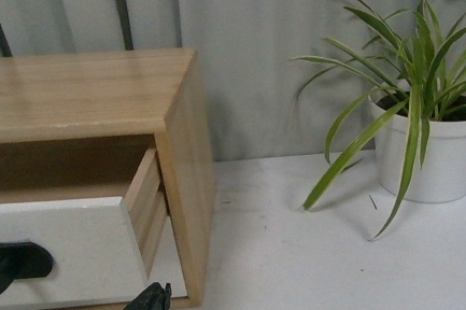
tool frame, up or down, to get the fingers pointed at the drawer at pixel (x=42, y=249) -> down
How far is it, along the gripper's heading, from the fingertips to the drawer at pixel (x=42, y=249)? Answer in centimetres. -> 13.6
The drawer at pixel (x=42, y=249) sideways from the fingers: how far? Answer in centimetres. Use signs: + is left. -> 16.4
